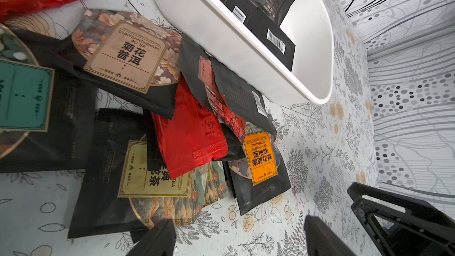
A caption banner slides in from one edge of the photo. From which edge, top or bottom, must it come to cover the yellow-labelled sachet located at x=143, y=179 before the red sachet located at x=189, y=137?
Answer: bottom
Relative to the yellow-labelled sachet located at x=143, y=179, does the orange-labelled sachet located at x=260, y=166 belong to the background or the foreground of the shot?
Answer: the background
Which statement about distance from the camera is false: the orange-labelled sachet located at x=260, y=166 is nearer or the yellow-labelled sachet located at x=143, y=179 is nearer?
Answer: the orange-labelled sachet is nearer
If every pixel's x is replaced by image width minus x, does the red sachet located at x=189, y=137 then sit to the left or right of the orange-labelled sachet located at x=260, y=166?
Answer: right
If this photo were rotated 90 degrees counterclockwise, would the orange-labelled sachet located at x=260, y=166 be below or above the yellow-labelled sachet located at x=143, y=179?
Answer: above
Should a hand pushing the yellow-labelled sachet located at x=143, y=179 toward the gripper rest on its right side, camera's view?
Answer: no
